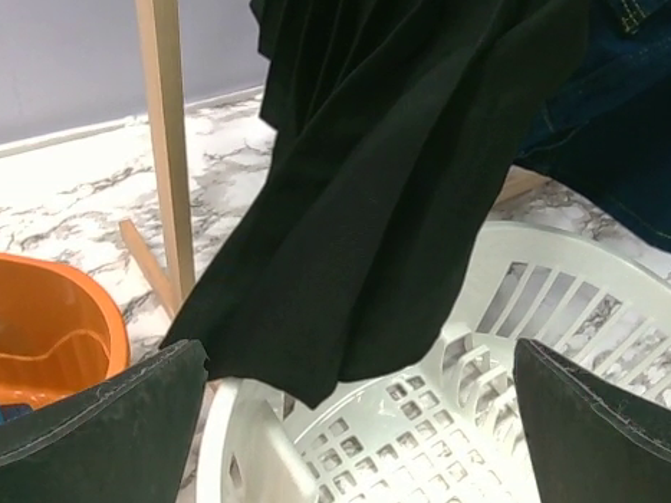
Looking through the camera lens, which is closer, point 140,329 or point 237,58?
point 140,329

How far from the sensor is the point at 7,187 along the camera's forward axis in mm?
597

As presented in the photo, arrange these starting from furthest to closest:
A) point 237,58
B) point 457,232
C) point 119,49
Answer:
point 237,58 > point 119,49 > point 457,232

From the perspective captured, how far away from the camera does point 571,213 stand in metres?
0.72

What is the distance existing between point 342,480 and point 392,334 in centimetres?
20.3

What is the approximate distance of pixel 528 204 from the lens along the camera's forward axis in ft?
2.37

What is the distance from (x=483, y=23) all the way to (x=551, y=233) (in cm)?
27.8

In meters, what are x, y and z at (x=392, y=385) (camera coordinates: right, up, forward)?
(0.053, -0.123, 0.507)

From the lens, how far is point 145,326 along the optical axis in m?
0.52

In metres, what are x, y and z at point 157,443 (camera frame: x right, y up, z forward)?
(-0.038, -0.041, 0.120)

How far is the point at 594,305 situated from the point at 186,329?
0.35m

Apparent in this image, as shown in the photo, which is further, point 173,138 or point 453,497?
point 453,497

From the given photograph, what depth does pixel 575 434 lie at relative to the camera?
0.10m

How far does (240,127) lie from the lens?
72.4 cm

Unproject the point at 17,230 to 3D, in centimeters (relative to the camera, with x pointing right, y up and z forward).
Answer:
(-30.4, 1.9, 56.3)

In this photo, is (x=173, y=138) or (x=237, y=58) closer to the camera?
(x=173, y=138)

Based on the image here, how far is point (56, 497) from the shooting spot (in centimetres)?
8.5

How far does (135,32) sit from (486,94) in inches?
21.65

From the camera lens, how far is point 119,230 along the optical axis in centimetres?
57.6

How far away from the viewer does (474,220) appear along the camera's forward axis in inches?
9.93

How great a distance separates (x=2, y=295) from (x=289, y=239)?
0.21 meters

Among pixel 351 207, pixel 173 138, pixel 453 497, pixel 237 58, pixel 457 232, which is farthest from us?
pixel 237 58

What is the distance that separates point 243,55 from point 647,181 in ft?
1.74
